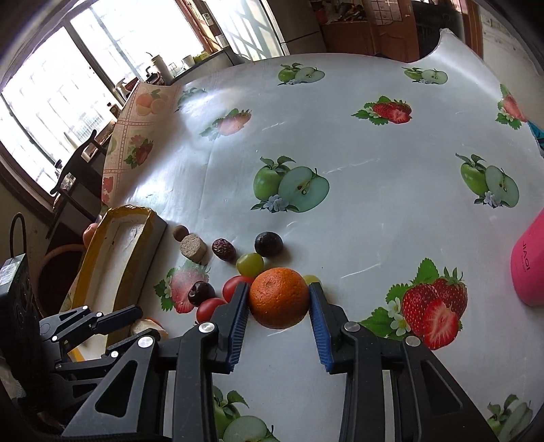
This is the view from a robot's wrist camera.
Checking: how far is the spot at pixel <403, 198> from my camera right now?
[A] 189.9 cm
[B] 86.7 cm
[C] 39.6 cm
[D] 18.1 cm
D
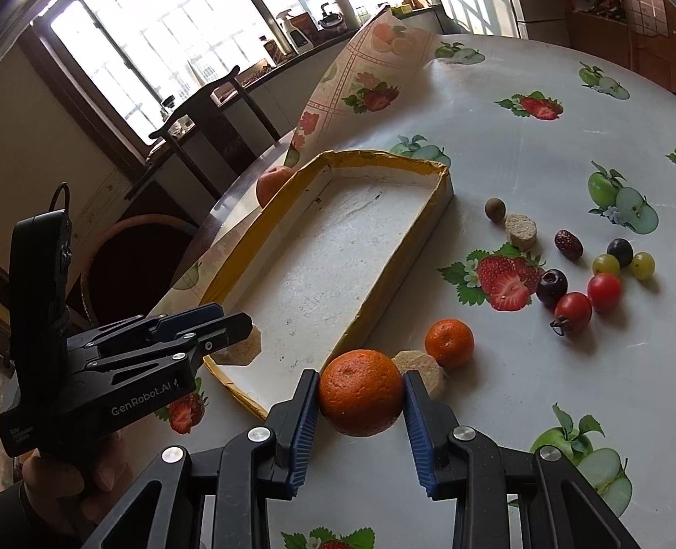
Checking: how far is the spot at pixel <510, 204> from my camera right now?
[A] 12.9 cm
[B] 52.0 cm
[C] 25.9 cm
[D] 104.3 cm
C
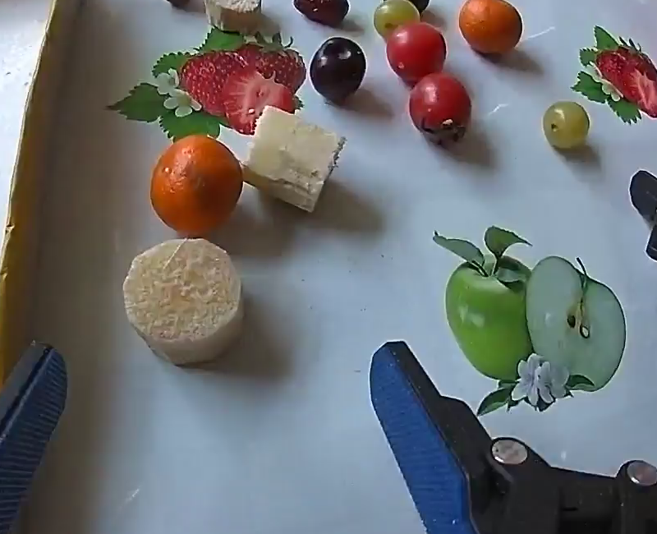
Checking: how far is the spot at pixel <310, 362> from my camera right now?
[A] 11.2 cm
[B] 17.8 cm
B
